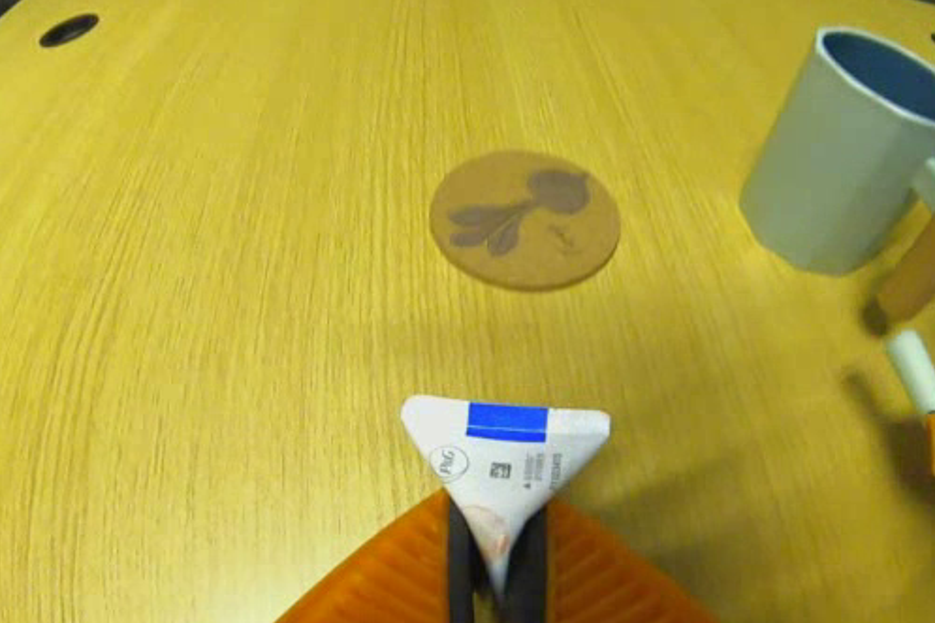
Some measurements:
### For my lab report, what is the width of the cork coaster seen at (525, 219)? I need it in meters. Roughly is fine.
Approximately 0.09 m.

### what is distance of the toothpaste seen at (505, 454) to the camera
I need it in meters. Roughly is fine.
Approximately 0.13 m.

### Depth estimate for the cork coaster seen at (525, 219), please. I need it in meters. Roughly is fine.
Approximately 0.27 m.

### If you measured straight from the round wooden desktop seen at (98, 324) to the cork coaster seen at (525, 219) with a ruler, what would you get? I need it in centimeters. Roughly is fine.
Approximately 20 cm.

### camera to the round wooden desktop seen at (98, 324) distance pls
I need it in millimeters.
Approximately 215 mm.

